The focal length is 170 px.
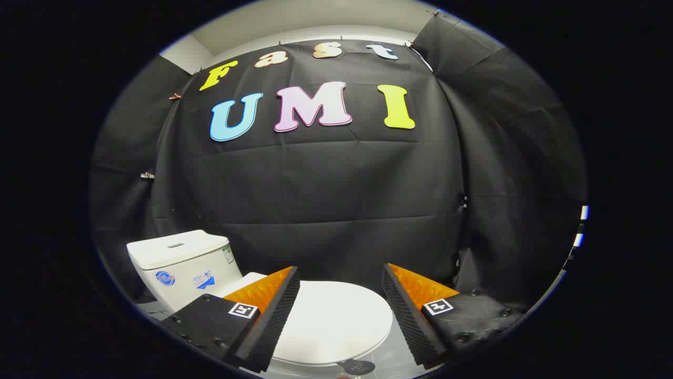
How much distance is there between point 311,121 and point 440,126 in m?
0.66

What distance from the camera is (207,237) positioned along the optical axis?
432mm

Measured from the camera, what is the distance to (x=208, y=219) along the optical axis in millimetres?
676

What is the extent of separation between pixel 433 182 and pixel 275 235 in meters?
0.78

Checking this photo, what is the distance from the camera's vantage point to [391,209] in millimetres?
730

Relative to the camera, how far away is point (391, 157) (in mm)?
737

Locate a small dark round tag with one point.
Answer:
[356, 367]

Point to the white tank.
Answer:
(184, 263)

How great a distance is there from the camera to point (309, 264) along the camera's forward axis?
0.70 meters

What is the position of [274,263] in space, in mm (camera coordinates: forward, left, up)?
(693, 305, -354)

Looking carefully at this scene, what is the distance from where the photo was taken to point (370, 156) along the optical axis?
733mm

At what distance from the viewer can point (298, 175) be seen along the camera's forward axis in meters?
0.72

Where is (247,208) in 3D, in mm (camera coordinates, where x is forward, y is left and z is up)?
(696, 423, -60)

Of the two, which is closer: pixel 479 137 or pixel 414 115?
pixel 479 137

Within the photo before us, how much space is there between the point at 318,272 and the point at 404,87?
1183 millimetres

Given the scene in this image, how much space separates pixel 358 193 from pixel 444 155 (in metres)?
0.50

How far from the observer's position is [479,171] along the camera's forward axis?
0.62m
